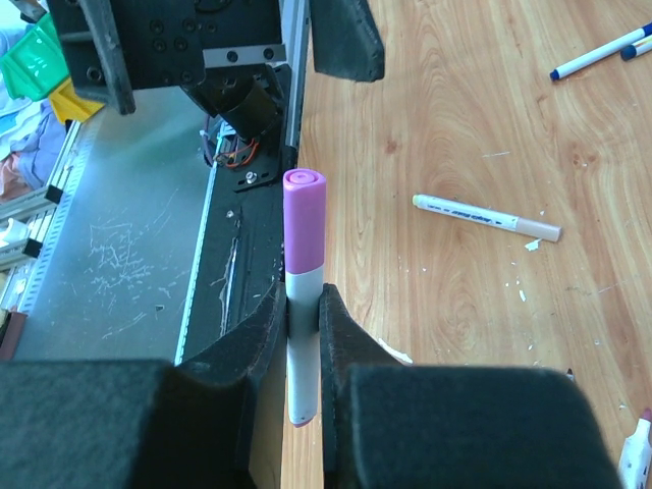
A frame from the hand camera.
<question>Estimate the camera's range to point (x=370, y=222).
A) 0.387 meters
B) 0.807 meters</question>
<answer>A</answer>
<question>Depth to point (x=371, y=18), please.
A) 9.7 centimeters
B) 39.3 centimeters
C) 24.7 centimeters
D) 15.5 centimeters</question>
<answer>D</answer>
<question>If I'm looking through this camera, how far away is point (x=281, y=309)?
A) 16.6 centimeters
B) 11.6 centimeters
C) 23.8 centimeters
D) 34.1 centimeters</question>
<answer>B</answer>
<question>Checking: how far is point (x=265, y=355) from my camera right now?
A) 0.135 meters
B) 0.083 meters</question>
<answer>B</answer>
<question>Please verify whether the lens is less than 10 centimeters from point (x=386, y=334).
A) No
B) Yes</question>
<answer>A</answer>
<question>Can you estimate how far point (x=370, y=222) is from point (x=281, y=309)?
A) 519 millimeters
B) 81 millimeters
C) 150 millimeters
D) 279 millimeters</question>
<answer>D</answer>
